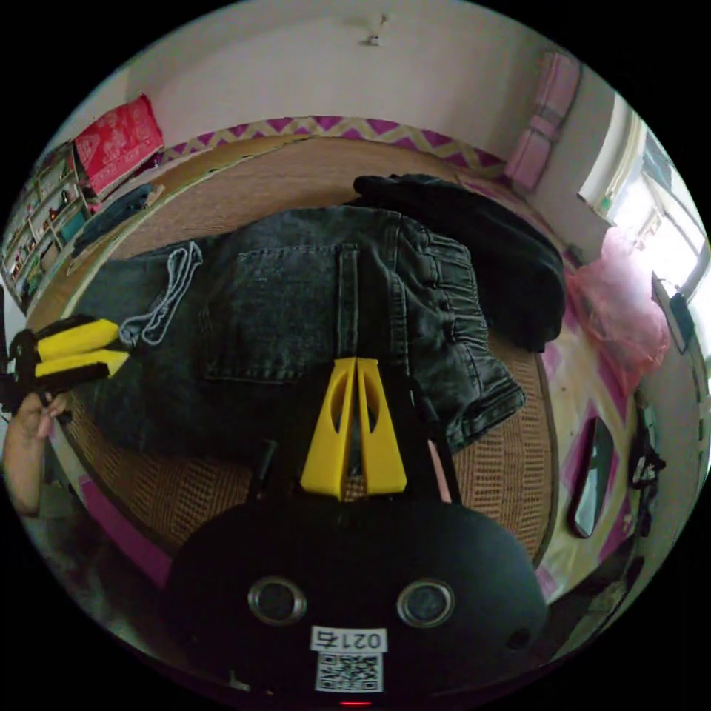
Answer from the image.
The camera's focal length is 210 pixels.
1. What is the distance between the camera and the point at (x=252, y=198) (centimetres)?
31.7 cm
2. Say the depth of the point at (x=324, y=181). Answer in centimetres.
37.9 cm
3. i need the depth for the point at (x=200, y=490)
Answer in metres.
0.119 m
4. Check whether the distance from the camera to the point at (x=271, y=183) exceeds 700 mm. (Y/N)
N
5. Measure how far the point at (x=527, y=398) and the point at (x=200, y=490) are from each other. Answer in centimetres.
31.6 cm
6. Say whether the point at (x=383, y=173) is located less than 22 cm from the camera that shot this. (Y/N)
N
